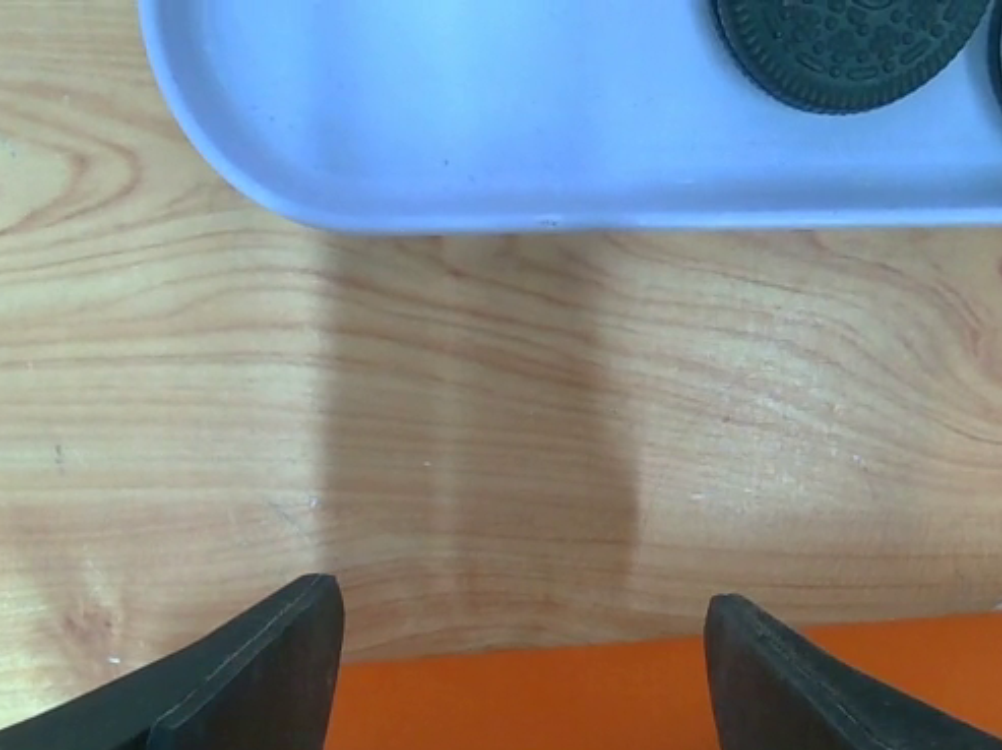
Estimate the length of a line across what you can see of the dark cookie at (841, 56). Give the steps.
True span ≈ 3.6 cm
Edge pixels: (736, 56), (954, 56)
Apparent span = 954 - 736 = 218 px
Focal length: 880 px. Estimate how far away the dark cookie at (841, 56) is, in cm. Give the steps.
Distance from the camera = focal length × true span / apparent span = 880 × 3.6 / 218 = 14.5 cm
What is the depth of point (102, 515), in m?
0.18
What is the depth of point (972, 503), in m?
0.18
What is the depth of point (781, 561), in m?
0.19
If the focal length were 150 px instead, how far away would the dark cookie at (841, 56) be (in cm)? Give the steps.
Distance from the camera = focal length × true span / apparent span = 150 × 3.6 / 218 = 2.5 cm
